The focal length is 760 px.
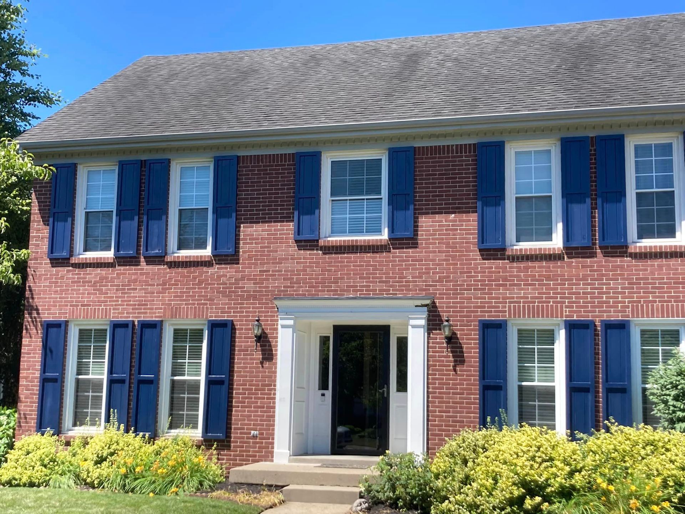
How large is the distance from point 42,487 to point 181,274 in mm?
3841

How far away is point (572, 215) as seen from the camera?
11258 mm

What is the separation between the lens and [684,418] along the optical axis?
386 inches

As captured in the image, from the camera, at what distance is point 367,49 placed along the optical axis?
16062 millimetres

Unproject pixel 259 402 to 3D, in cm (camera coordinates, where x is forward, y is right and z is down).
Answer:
(1198, -130, 229)

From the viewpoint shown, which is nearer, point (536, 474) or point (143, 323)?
point (536, 474)

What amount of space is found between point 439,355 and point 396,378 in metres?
1.00

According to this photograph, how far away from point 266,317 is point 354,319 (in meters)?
1.45

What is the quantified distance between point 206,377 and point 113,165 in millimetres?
4104

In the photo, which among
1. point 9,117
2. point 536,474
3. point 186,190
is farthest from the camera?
point 9,117

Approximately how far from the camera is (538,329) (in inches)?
449

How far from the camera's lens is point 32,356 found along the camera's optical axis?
12.9m

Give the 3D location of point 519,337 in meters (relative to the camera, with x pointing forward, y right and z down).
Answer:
(11.46, 2.66, 1.20)

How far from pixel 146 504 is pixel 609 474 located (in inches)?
219

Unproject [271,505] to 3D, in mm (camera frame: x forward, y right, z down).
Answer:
(9961, -930, 3242)

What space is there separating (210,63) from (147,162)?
441 cm

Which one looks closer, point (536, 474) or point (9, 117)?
point (536, 474)

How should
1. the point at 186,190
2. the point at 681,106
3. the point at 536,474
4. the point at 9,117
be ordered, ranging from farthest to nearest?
the point at 9,117 > the point at 186,190 > the point at 681,106 > the point at 536,474

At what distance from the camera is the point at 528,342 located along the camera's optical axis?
37.4ft

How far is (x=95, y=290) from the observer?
12.9 metres

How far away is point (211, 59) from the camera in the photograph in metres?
16.8

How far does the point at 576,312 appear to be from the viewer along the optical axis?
1113 centimetres

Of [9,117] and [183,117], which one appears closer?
[183,117]
